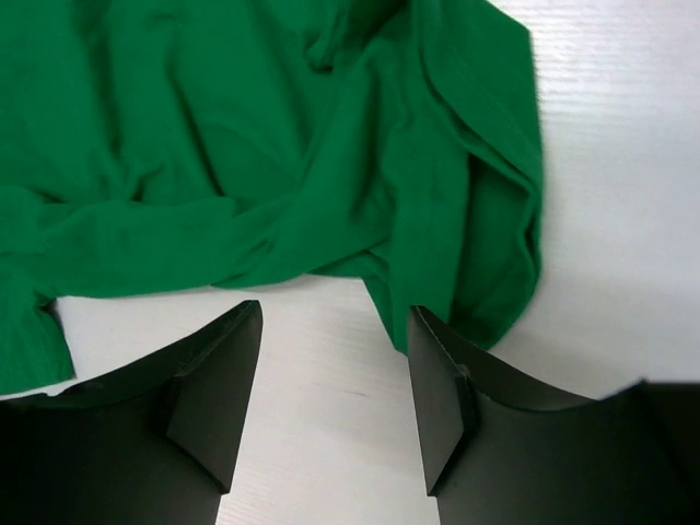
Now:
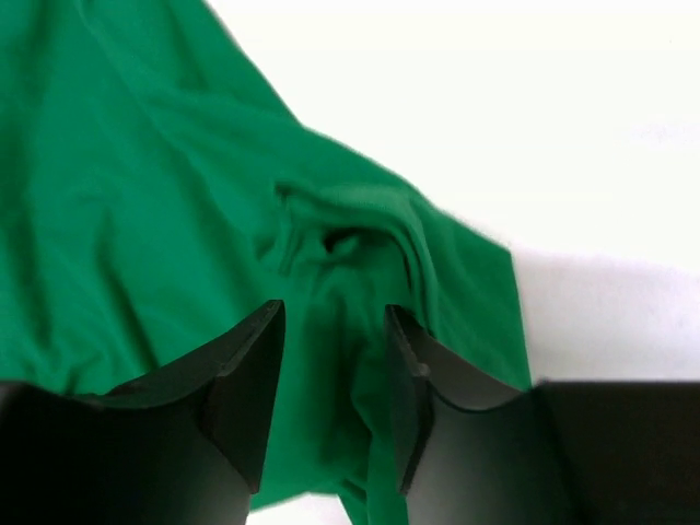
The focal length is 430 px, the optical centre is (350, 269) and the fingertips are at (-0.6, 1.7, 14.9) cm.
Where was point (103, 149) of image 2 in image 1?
out of view
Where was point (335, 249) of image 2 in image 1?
[375, 26]
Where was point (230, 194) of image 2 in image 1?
out of view
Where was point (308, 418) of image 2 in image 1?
[342, 183]
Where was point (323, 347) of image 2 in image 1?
[357, 121]
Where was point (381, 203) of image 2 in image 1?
out of view
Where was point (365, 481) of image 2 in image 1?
[389, 252]
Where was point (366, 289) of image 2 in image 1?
[399, 61]
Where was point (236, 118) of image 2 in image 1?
out of view
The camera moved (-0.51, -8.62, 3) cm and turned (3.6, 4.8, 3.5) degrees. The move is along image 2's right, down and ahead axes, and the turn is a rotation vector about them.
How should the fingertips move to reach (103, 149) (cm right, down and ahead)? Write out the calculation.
In image 1: out of view, so can't triangulate
Depth by eye ~ 20.5 cm
Right of the camera = (x - centre x) * depth / focal length = (103 - 350) * 20.5 / 430 = -11.8 cm
Down from the camera = (y - centre y) * depth / focal length = (149 - 269) * 20.5 / 430 = -5.7 cm
Offset = (right, down, depth) - fingertips = (-11.8, -5.7, 20.5) - (-0.6, 1.7, 14.9) = (-11.2, -7.4, 5.6) cm
Between the fingers? no
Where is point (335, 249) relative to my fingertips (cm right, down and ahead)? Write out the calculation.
In image 1: (375, 26)
Lens distortion: small
Corrected for the turn = (375, 26) rotated by (-3.6, -4.8, -3.5) degrees = (325, 61)
Disparity in y = 61 - 249 = -188 px
Pixels from centre = 61 - 269 = -208 px
Depth = (focal length * move down - pixels from centre * move ahead) / disparity = (430 * (-8.62) - (-208) * 3) / (-188) = (-3706.6 - (-624)) / (-188) = -3082.6 / (-188) = 16.4 cm
Right of the camera = (x - centre x) * depth / focal length = (335 - 350) * 16.4 / 430 = -0.6 cm
Down from the camera = (y - centre y) * depth / focal length = (249 - 269) * 16.4 / 430 = -0.8 cm
Offset = (right, down, depth) - fingertips = (-0.6, -0.8, 16.4) - (-0.6, 1.7, 14.9) = (0.0, -2.5, 1.5) cm
Between the fingers? no
